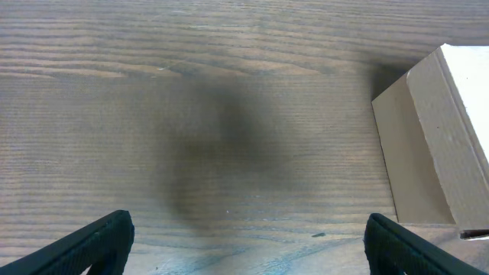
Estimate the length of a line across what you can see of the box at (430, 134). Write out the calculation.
True size ≈ 13.9 cm
Edges: (430, 54), (430, 223)
Size in pixels = 223 - 54 = 169 px
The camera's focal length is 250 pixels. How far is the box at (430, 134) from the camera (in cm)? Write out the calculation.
Depth = focal length · true size / size in pixels = 250 · 13.9 / 169 = 20.6 cm
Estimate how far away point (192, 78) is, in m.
0.28
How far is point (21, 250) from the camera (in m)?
0.21
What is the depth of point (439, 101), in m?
0.19
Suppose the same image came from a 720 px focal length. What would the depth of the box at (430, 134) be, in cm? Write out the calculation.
Depth = focal length · true size / size in pixels = 720 · 13.9 / 169 = 59.2 cm
